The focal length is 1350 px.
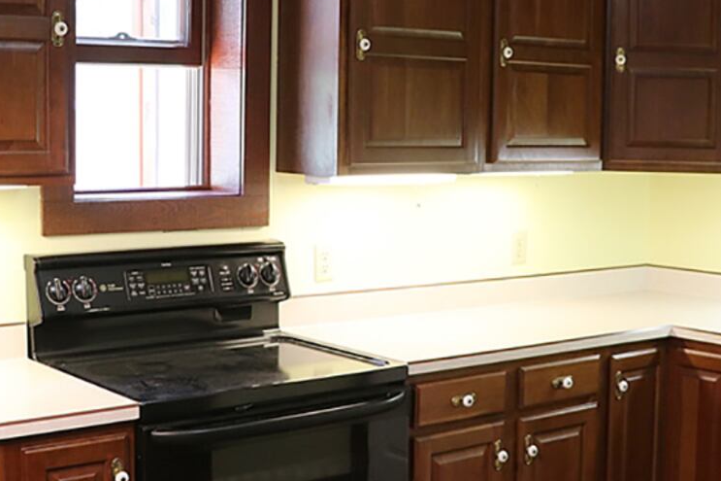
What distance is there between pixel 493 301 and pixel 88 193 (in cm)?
143

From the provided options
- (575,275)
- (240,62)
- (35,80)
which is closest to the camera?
(35,80)

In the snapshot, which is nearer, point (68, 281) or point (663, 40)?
point (68, 281)

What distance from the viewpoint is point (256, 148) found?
3.73 meters

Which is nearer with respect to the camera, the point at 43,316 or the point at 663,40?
the point at 43,316

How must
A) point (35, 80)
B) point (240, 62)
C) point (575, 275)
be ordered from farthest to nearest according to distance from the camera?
point (575, 275)
point (240, 62)
point (35, 80)

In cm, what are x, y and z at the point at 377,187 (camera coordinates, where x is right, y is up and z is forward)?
(5, 16, 404)

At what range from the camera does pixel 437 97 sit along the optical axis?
12.2ft

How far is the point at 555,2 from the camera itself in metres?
3.98

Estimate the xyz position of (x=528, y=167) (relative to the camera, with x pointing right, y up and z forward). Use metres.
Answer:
(0.50, 0.22, 3.98)

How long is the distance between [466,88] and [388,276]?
2.14 feet

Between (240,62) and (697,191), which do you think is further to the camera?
(697,191)

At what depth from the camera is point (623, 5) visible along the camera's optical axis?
412 centimetres

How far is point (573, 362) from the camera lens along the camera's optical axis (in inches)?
149

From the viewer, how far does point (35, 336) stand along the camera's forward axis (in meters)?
3.36

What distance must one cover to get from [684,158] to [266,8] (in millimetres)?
1401

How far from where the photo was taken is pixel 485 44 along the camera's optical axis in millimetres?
3818

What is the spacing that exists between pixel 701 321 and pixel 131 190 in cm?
175

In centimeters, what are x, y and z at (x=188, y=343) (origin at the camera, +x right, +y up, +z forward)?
(-45, -27, 360)

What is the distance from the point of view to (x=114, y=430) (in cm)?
290

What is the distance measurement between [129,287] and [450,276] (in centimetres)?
118

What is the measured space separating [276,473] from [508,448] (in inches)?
31.8

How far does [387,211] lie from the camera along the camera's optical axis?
13.3ft
